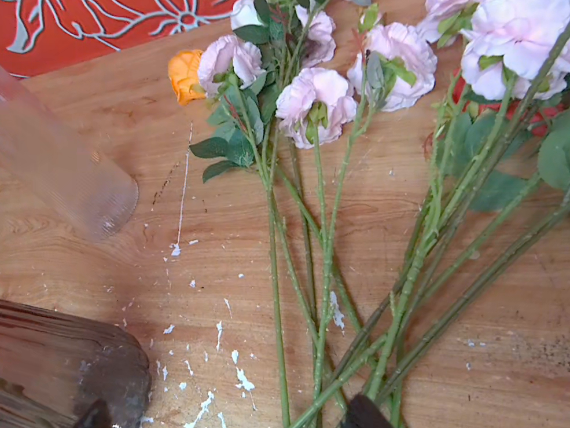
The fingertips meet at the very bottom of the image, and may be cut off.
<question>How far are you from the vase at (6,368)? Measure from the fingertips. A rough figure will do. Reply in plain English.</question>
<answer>21 cm from the fingertips.</answer>
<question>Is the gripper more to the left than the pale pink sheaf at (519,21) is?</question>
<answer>yes</answer>
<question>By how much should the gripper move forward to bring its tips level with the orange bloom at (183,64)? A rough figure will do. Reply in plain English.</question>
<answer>44 cm forward.</answer>
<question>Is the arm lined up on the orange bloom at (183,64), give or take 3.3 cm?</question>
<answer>no</answer>
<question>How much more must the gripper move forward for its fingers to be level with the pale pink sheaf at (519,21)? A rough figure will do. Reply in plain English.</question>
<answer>21 cm.</answer>
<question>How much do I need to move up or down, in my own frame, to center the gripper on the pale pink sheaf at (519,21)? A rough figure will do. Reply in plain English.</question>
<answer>Estimate: 7 cm up.</answer>
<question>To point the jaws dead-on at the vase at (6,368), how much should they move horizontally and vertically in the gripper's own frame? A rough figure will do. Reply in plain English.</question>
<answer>Go 14 cm left and 11 cm down.</answer>
